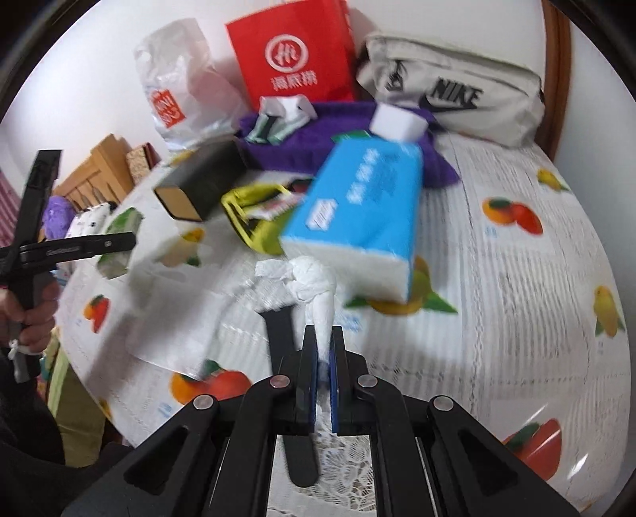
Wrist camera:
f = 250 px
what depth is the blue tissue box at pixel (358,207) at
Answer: About 163 millimetres
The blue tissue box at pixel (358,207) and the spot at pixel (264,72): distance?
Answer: About 450 millimetres
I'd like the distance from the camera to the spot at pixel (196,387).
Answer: About 161 millimetres
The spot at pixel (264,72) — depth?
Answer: About 376 millimetres
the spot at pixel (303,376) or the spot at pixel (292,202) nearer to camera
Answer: The spot at pixel (303,376)
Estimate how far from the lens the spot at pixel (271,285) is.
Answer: About 209 millimetres
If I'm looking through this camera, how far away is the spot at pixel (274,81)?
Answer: About 393 millimetres
